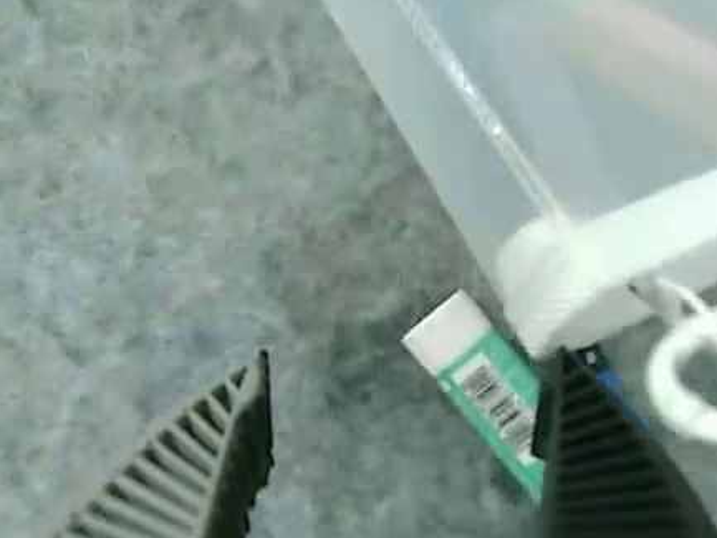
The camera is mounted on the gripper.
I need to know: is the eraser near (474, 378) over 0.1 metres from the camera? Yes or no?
yes

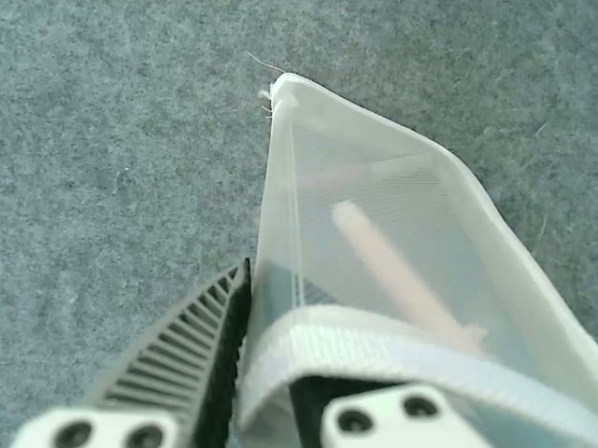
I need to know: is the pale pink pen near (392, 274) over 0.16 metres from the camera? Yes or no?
yes

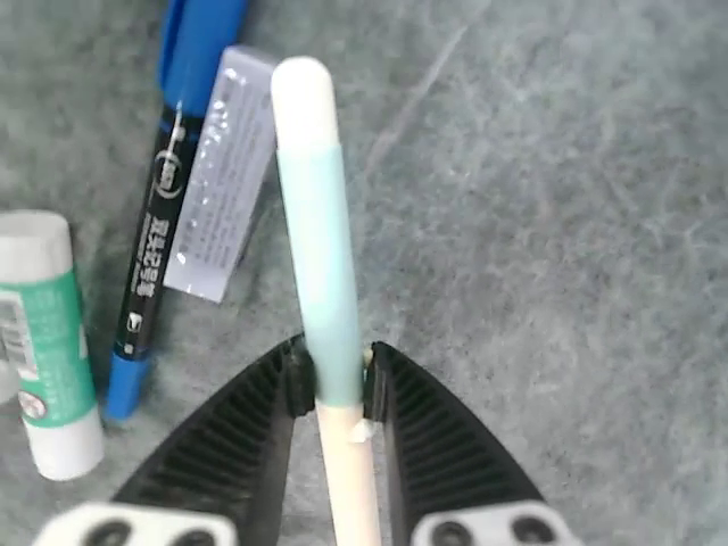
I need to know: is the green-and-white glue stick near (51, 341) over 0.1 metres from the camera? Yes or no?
yes

